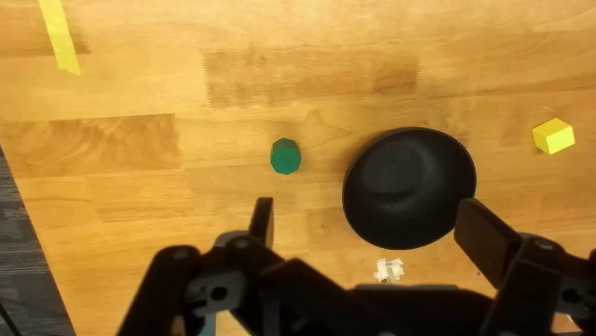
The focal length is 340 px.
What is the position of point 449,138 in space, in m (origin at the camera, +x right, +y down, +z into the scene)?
(0.183, -0.038, 0.417)

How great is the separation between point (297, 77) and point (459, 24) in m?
0.21

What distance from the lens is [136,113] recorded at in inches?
17.27

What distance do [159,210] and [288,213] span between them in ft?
0.61

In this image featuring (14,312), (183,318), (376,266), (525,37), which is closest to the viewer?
(183,318)

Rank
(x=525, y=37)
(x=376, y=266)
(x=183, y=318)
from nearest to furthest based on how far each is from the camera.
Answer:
(x=183, y=318)
(x=525, y=37)
(x=376, y=266)

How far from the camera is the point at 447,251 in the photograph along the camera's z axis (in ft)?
1.81

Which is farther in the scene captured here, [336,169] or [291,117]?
[336,169]

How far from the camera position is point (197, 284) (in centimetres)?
10.6

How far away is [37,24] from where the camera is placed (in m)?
0.39

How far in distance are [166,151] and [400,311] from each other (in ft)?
1.41

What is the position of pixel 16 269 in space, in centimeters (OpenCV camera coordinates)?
(-113.2, 39.6, 136.7)

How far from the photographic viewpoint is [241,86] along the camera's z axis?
1.419 feet

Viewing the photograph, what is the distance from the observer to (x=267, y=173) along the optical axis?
48.2 cm

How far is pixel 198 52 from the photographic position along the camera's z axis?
415mm

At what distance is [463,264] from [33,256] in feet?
5.07

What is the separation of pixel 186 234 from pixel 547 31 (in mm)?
556

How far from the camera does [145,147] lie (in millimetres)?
456

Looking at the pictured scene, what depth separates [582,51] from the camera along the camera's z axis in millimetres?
440

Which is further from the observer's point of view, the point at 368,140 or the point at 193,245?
the point at 193,245

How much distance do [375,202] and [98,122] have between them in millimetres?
390

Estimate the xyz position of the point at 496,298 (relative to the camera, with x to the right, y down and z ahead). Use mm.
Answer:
(47, 30, 81)

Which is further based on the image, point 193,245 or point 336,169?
point 193,245
